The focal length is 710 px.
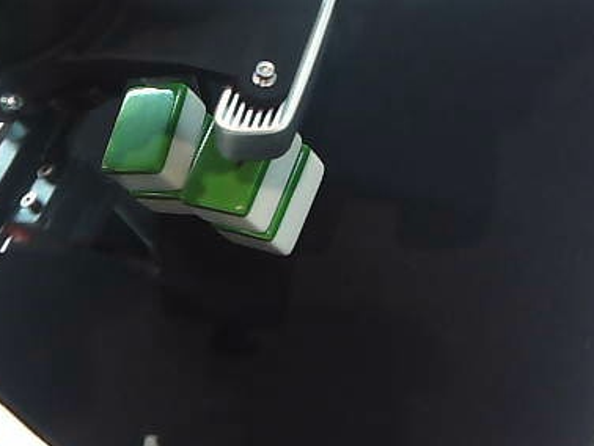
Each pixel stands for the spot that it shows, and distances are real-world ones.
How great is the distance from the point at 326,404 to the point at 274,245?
63 mm

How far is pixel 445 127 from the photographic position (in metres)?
0.293

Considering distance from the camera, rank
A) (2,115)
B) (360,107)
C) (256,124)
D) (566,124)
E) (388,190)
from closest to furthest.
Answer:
(256,124), (2,115), (566,124), (388,190), (360,107)

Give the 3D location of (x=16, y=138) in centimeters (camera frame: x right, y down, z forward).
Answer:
(-9.4, -2.8, 23.3)

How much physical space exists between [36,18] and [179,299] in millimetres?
142

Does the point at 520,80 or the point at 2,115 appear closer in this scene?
the point at 2,115

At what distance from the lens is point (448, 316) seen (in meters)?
0.260

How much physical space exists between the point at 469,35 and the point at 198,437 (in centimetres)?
19.9

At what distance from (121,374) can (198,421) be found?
0.047 meters

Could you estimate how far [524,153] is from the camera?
27.4cm

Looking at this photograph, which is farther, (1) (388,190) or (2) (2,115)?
(1) (388,190)

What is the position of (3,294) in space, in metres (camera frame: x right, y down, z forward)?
(-0.153, 0.037, 0.364)

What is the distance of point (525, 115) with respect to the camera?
280 millimetres

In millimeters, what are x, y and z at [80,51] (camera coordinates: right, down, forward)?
(-69, -55, 223)

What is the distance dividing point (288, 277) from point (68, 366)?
11.5cm

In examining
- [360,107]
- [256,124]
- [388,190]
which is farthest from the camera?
[360,107]

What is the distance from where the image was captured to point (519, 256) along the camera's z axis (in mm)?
259

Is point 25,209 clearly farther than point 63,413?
No

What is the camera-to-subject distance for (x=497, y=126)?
283mm

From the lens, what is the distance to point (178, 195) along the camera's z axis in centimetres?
30.6

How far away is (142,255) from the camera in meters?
0.289

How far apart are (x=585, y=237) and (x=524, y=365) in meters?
0.048

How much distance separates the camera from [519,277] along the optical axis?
0.840 feet
